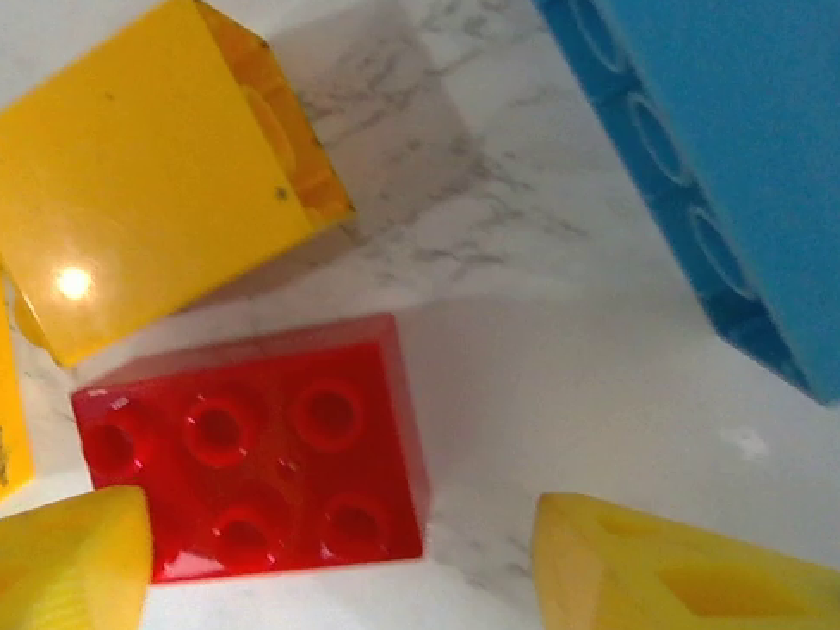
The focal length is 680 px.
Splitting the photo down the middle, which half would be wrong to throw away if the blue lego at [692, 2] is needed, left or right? right
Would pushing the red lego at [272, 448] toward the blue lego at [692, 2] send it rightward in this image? yes
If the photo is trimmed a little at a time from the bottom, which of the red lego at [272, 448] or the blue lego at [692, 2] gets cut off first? the red lego
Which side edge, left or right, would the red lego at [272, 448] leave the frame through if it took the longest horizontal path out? right
